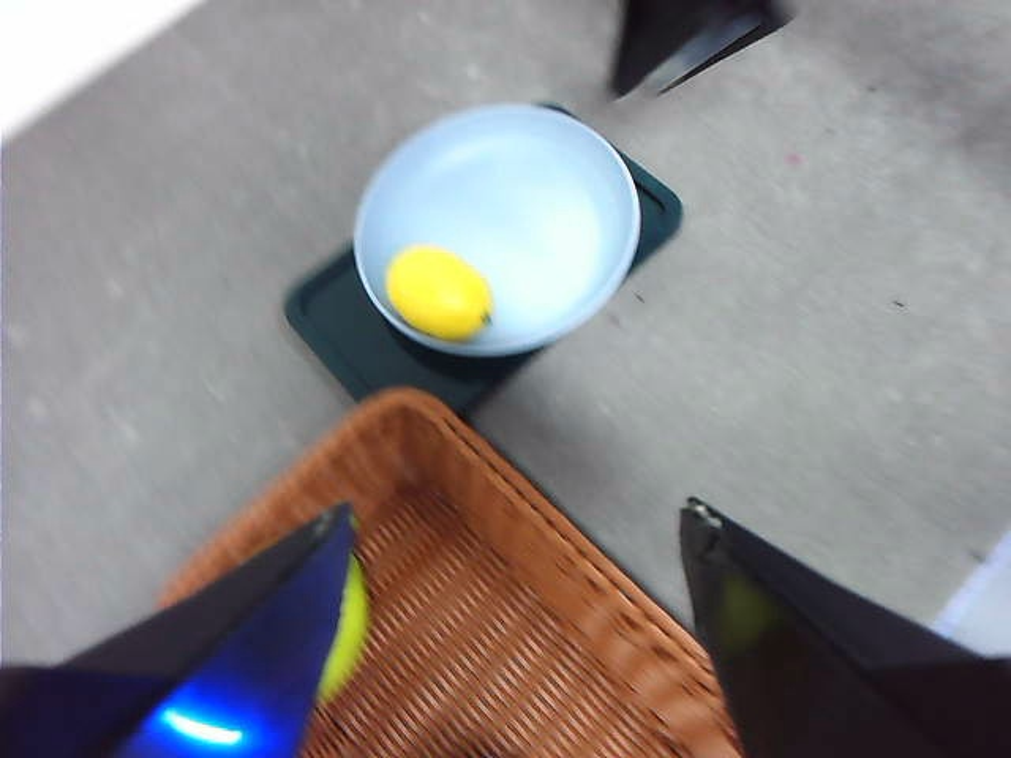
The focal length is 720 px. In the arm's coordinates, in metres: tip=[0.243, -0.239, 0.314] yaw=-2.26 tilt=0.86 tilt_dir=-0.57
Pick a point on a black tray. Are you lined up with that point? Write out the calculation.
Black tray: pixel (332, 311)
Where the gripper would land if lowered vertically: (592, 686)
Error right in the picture ≈ -0.177 m
Error up in the picture ≈ 0.256 m
Picture right, in the arm's axes = (cos(yaw), sin(yaw)) = (cos(-2.26), sin(-2.26)) = (-0.636, -0.772)
Picture up, in the arm's axes = (-sin(yaw), cos(yaw)) = (0.772, -0.636)
Move = error right × picture right + error up × picture up = -0.177 × (-0.636, -0.772) + 0.256 × (0.772, -0.636) = (0.310, -0.026) m
Goal = tip + move = (0.243, -0.239) + (0.310, -0.026) = (0.553, -0.265) m
Length of the move = √(0.310² + (-0.026)²) = 0.311 m
Lined up (within 0.02 m)? 0.311 ≥ 0.02, so no
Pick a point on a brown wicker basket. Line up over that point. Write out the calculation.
Brown wicker basket: pixel (514, 646)
Where the gripper would land if lowered vertically: (592, 686)
Error right in the picture ≈ -0.042 m
Error up in the picture ≈ 0.021 m
Picture right, in the arm's axes = (cos(yaw), sin(yaw)) = (cos(-2.26), sin(-2.26)) = (-0.636, -0.772)
Picture up, in the arm's axes = (-sin(yaw), cos(yaw)) = (0.772, -0.636)
Move = error right × picture right + error up × picture up = -0.042 × (-0.636, -0.772) + 0.021 × (0.772, -0.636) = (0.043, 0.019) m
Goal = tip + move = (0.243, -0.239) + (0.043, 0.019) = (0.286, -0.220) m
Length of the move = √(0.043² + 0.019²) = 0.047 m
Lined up before moving (within 0.02 m)? 0.047 ≥ 0.02, so no
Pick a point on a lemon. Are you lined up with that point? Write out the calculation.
Lemon: pixel (436, 291)
Where the gripper would land if lowered vertically: (592, 686)
Error right in the picture ≈ -0.085 m
Error up in the picture ≈ 0.231 m
Picture right, in the arm's axes = (cos(yaw), sin(yaw)) = (cos(-2.26), sin(-2.26)) = (-0.636, -0.772)
Picture up, in the arm's axes = (-sin(yaw), cos(yaw)) = (0.772, -0.636)
Move = error right × picture right + error up × picture up = -0.085 × (-0.636, -0.772) + 0.231 × (0.772, -0.636) = (0.232, -0.081) m
Goal = tip + move = (0.243, -0.239) + (0.232, -0.081) = (0.475, -0.320) m
Length of the move = √(0.232² + (-0.081)²) = 0.246 m
Lined up (within 0.02 m)? 0.246 ≥ 0.02, so no
